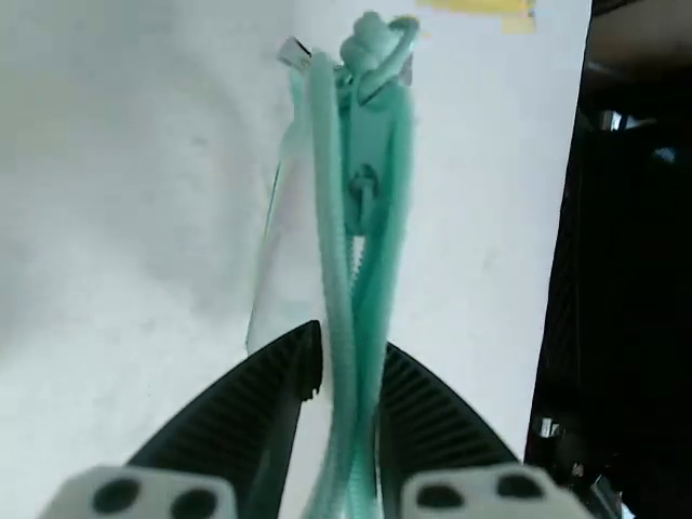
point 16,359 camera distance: 25.0 cm
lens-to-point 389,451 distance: 9.5 cm
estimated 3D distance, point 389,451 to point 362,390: 2.6 cm
